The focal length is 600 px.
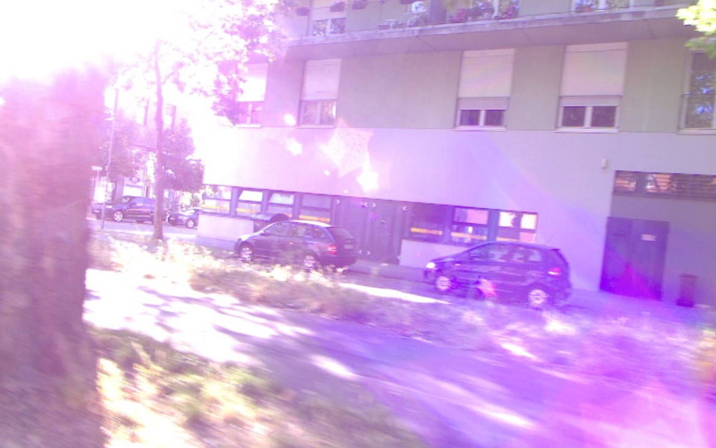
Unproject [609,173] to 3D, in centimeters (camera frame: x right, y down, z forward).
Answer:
(803, -154, 1871)

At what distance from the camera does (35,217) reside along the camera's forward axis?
12.6 ft

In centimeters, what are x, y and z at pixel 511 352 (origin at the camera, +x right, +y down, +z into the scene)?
(173, 139, 662)

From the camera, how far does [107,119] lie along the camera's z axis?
4.10 m

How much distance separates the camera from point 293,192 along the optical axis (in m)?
26.2

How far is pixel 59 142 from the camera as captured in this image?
3.87 meters

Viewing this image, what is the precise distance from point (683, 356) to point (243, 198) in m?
23.8

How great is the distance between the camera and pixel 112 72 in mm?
4176

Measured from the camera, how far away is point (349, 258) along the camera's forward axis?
18.0 meters

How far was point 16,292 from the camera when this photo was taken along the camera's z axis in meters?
3.82

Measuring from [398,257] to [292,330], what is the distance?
16362mm

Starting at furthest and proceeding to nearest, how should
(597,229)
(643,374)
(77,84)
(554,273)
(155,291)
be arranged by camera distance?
1. (597,229)
2. (554,273)
3. (155,291)
4. (643,374)
5. (77,84)

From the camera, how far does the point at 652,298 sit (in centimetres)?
1766

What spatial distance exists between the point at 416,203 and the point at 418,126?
2.79 metres

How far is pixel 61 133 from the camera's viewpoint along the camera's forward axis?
3.85 metres

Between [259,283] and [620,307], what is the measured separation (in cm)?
1043

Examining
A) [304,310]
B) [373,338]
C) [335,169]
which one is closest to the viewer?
[373,338]

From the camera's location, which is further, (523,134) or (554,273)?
(523,134)

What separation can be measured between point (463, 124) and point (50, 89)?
1947cm

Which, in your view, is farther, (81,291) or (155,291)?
(155,291)

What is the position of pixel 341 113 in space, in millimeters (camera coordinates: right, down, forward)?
(-625, -4362, 24982)

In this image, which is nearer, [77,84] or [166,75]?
[77,84]

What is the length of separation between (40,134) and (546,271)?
39.2ft
